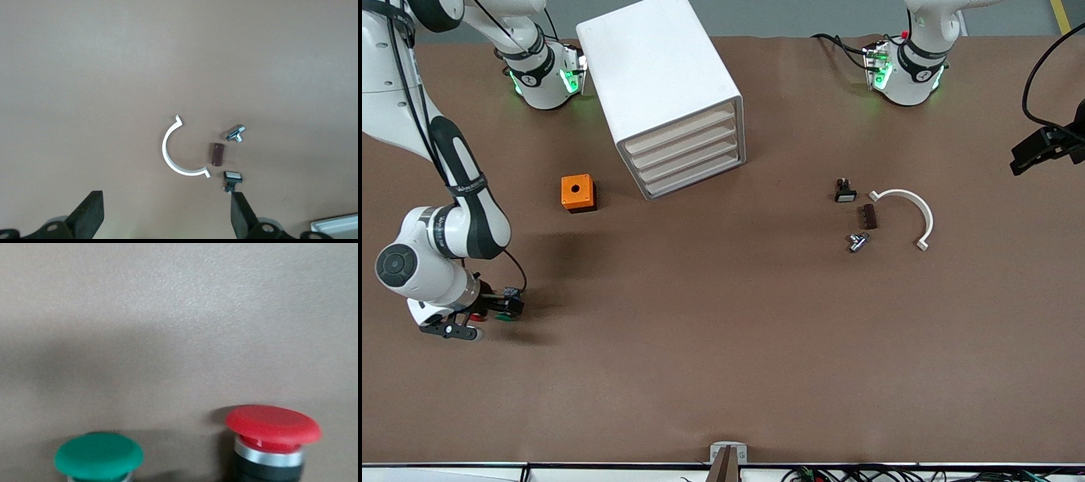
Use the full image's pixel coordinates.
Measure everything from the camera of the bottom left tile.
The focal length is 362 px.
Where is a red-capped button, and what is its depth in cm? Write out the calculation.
Position in the image: (273, 429)
Opposite edges: (226, 423), (321, 435)
Size in the image = sqrt((321 - 226)^2 + (435 - 423)^2) = 96 px
Physical size ≈ 3.8 cm
Distance = focal length * physical size / size in the image = 362 * 3.8 / 96 = 14.3 cm
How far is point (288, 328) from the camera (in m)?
0.170
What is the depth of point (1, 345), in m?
0.171
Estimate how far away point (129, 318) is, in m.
0.169
